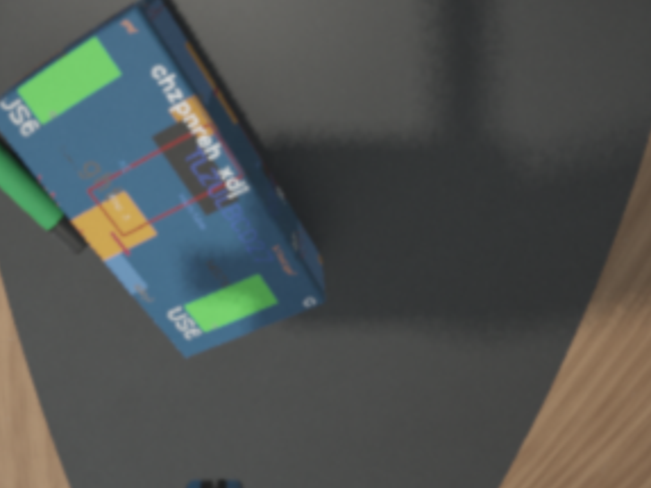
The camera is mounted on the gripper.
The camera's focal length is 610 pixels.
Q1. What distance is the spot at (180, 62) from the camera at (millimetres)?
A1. 162 millimetres.

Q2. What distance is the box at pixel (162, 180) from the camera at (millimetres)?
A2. 175 millimetres.

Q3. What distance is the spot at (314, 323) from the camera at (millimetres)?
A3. 246 millimetres.

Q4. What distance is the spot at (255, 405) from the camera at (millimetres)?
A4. 272 millimetres.

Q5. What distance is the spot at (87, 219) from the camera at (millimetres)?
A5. 180 millimetres.

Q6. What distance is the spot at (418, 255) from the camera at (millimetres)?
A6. 231 millimetres.

